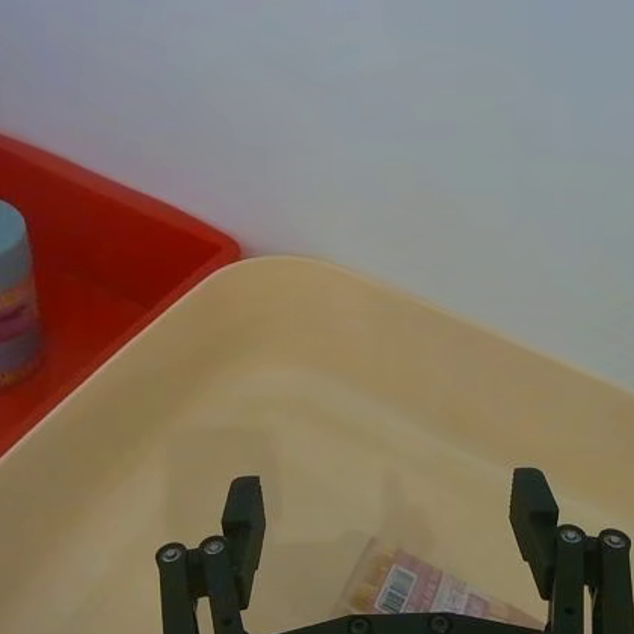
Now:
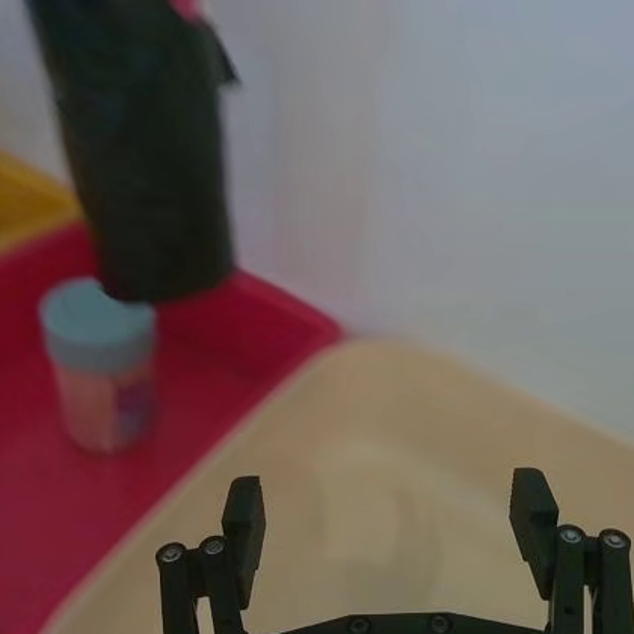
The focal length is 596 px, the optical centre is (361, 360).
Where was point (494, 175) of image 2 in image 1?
[385, 65]
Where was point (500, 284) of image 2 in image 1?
[400, 187]
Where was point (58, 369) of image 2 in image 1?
out of view
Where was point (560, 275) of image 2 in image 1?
[459, 173]
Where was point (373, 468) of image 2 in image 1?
[284, 389]
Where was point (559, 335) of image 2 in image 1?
[461, 238]
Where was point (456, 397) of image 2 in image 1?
[362, 309]
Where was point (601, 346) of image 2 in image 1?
[503, 246]
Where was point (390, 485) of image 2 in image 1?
[301, 405]
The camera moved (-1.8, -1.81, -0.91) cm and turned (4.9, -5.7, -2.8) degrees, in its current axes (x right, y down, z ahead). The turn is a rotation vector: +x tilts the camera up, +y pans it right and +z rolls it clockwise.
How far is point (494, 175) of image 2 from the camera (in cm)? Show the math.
Match in image 1: (385, 65)
Lens distortion: small
Corrected for the turn = (385, 65) rotated by (-4.9, 5.7, 2.8) degrees = (456, 126)
Shift in y = 126 − 175 = -49 px
Pixels from centre = 126 − 360 = -234 px
Depth = (focal length × move down − pixels from centre × move ahead) / shift = (596 × (-1.81) − (-234) × (-0.91)) / (-49) = (-1078.76 − 212.94) / (-49) = -1291.7 / (-49) = 26.4 cm
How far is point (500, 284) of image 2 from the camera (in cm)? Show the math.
Match in image 1: (400, 187)
Lens distortion: small
Corrected for the turn = (400, 187) rotated by (-4.9, 5.7, 2.8) degrees = (466, 243)
Shift in y = 243 − 284 = -41 px
Pixels from centre = 243 − 360 = -117 px
Depth = (focal length × move down − pixels from centre × move ahead) / shift = (596 × (-1.81) − (-117) × (-0.91)) / (-41) = (-1078.76 − 106.47) / (-41) = -1185.23 / (-41) = 28.9 cm
